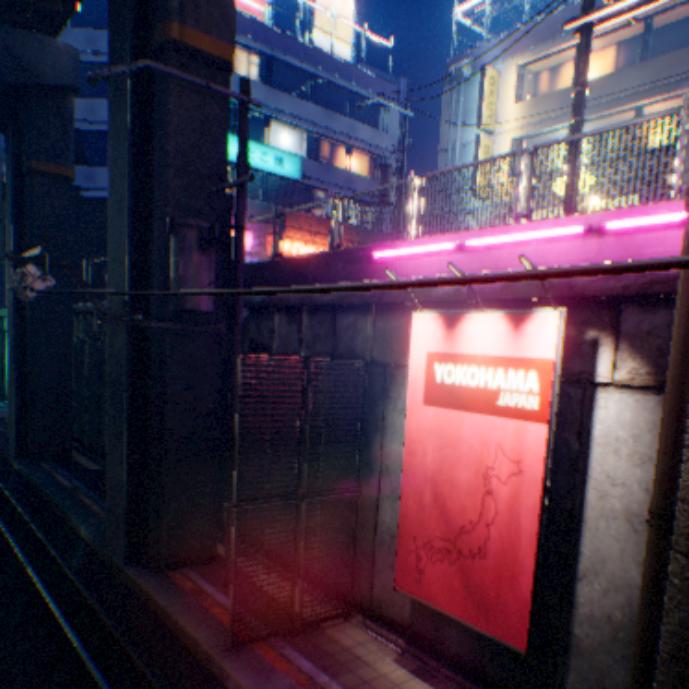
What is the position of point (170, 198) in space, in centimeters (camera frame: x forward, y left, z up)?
(1314, 344, 284)

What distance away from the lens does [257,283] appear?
50.3 feet

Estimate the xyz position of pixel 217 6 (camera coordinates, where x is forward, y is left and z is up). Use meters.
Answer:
(13.56, 2.45, 6.69)

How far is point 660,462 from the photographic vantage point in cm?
461

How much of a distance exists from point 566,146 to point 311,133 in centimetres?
2948

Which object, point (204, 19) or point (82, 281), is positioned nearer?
point (82, 281)

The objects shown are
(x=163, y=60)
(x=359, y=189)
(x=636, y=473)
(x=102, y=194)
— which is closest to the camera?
(x=636, y=473)

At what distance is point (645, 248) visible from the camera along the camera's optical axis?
7.12 meters

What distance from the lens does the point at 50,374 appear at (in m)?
24.5

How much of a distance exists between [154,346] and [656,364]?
1016cm

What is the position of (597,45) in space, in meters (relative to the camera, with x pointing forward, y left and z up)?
(23.77, -9.91, 11.37)

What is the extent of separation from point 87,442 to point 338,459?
64.8 ft

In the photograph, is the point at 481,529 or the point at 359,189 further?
the point at 359,189

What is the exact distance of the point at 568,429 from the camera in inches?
292

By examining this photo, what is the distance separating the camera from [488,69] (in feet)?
86.5

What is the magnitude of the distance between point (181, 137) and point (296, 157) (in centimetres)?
2328

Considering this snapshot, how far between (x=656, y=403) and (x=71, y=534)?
1617 centimetres

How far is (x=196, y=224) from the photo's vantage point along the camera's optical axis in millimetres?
11397

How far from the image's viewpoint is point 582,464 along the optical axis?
718 cm

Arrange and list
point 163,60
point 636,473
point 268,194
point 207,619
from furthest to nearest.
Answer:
point 268,194, point 163,60, point 207,619, point 636,473

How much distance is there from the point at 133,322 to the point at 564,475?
7.83 metres

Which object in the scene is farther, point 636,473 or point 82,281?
point 82,281

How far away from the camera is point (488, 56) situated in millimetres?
27463
